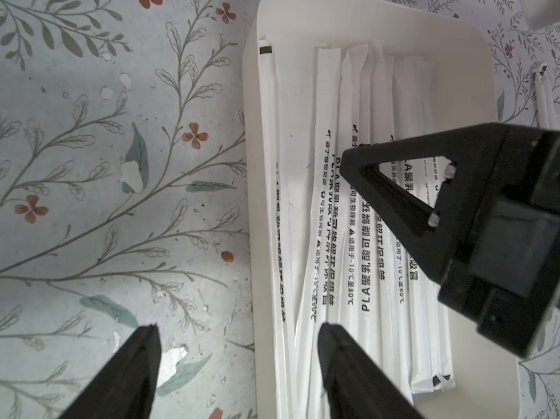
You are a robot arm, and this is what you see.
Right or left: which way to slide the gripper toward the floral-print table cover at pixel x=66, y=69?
left
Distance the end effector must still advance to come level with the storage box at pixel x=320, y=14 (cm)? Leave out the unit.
13.0
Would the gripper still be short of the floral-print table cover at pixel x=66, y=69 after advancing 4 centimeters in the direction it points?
Yep
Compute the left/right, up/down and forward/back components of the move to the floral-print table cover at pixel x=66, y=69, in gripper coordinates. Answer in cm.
left by 8.9 / up by 7.1 / forward by 8.6
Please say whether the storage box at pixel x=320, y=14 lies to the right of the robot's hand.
Yep
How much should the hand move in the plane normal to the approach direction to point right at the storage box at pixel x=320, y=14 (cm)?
right by 4.4 / up by 9.5
